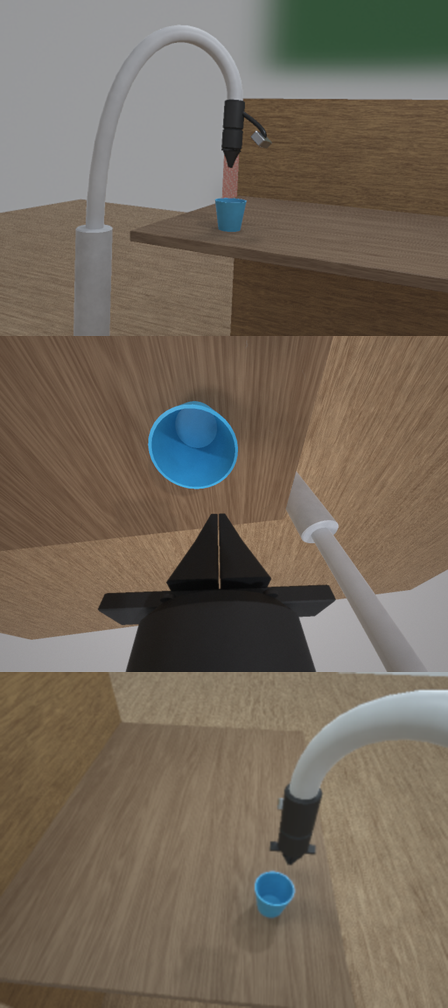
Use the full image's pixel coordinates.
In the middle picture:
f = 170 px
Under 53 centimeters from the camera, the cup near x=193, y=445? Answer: yes
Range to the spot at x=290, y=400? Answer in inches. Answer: Approximately 8.9 inches.
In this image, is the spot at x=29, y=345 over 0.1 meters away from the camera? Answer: yes
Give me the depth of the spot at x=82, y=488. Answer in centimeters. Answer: The spot at x=82, y=488 sits about 28.6 centimeters away.
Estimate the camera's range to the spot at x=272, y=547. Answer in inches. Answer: About 84.9 inches from the camera.
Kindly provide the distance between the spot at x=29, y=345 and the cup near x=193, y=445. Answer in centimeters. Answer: Around 18.7 centimeters.
